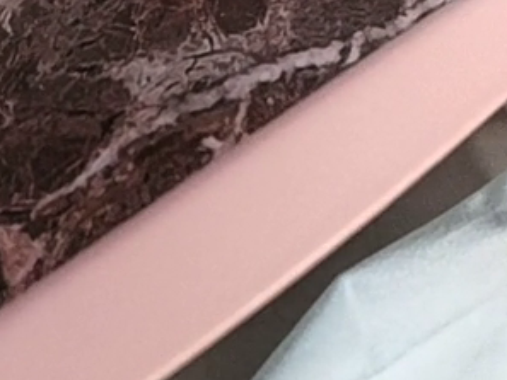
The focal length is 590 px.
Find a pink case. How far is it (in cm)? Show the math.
Location: (142, 300)
Edge pixels: (215, 161), (296, 277)
Size in the image = sqrt((296 - 215)^2 + (277 - 161)^2) = 141 px
True size ≈ 1.4 cm
Distance from the camera = focal length * true size / size in the image = 590 * 1.4 / 141 = 5.9 cm
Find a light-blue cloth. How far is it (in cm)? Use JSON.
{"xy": [424, 341], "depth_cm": 13.1}
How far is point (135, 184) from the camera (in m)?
0.14
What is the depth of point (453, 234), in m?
0.12
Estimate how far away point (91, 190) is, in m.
0.14
